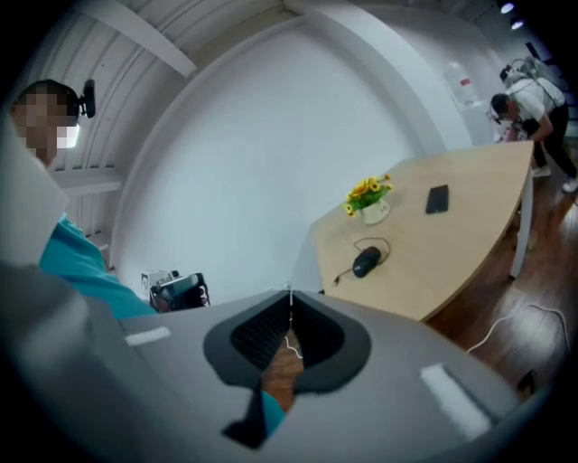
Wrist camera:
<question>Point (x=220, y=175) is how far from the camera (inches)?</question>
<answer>43.1 inches</answer>
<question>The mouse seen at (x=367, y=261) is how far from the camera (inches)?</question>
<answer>12.6 inches</answer>
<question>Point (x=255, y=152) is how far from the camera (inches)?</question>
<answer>39.8 inches</answer>
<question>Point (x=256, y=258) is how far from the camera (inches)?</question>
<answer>51.0 inches</answer>
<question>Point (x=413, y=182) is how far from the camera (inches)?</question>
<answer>20.5 inches</answer>
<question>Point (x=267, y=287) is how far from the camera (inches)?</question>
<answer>54.9 inches</answer>
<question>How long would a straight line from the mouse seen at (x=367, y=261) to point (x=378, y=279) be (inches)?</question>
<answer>2.1 inches</answer>
